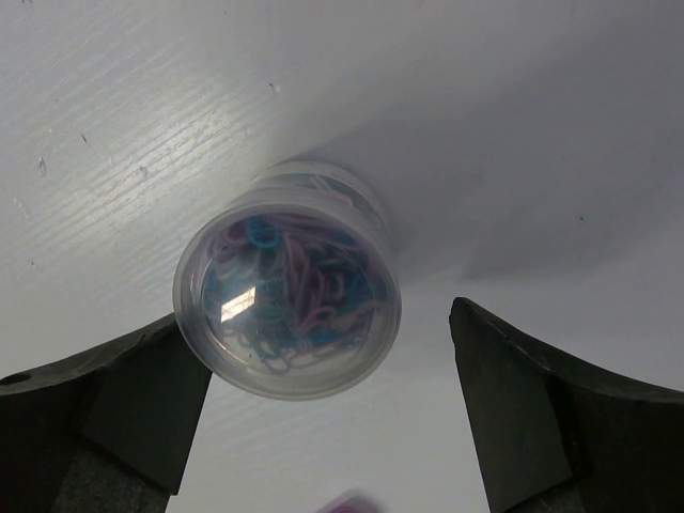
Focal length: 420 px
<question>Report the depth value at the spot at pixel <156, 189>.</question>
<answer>15.3 centimetres</answer>
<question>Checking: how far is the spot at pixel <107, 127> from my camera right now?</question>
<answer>14.4 centimetres</answer>
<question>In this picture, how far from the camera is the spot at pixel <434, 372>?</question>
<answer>18.0 centimetres</answer>
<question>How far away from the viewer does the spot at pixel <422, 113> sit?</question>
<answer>13.9 centimetres</answer>
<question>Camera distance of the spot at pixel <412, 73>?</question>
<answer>13.5 centimetres</answer>
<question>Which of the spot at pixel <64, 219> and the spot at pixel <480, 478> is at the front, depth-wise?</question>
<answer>the spot at pixel <64, 219></answer>
